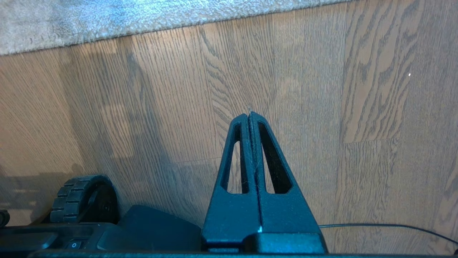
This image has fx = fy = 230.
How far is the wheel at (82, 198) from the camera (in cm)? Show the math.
Real size ≈ 12.6 cm
Endpoints: (55, 198), (117, 199)
Size in pixels = √((117 − 55)² + (199 − 198)²) = 62 px
Depth = focal length × real size ÷ size in pixels = 230 × 12.6 ÷ 62 = 46.7 cm
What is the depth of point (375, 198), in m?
0.536
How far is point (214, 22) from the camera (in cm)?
39.5
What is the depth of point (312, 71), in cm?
42.3
